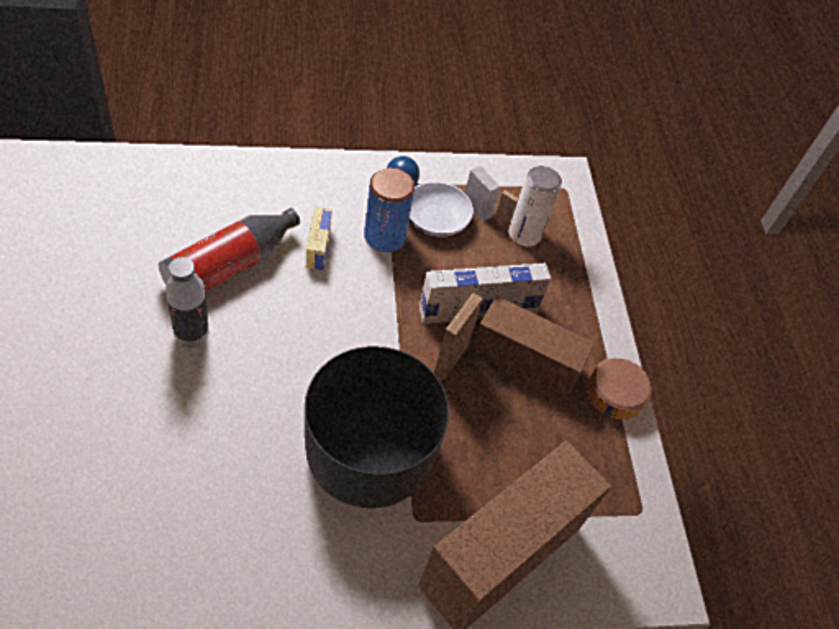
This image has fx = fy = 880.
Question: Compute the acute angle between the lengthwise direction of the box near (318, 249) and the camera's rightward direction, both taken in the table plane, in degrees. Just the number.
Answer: 85

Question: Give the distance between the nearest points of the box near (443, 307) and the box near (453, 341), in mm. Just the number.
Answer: 35

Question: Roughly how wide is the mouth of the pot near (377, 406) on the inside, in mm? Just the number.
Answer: 172

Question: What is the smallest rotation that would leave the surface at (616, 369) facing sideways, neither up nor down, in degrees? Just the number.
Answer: 90

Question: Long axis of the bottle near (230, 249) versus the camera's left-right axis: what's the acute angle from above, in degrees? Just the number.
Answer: 41

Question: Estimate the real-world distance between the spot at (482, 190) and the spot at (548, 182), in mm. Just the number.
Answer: 120

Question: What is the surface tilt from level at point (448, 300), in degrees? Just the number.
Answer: 90

